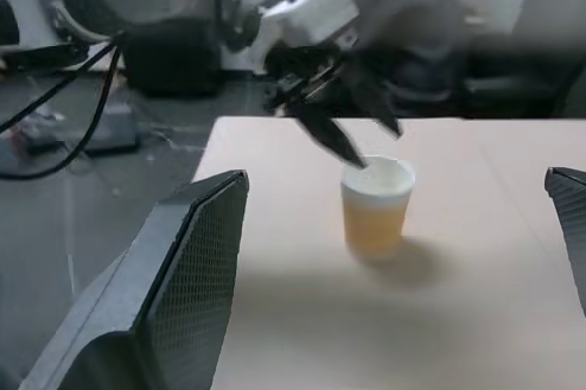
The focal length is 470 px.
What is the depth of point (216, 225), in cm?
8.3
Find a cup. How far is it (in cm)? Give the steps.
Position in the image: (376, 193)
Opposite edges: (363, 257), (383, 156)
Size in the image = sqrt((383 - 363)^2 + (257 - 156)^2) = 103 px
True size ≈ 10.2 cm
Depth = focal length * true size / size in the image = 470 * 10.2 / 103 = 46.5 cm
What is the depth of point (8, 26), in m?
0.340
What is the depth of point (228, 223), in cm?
8.9
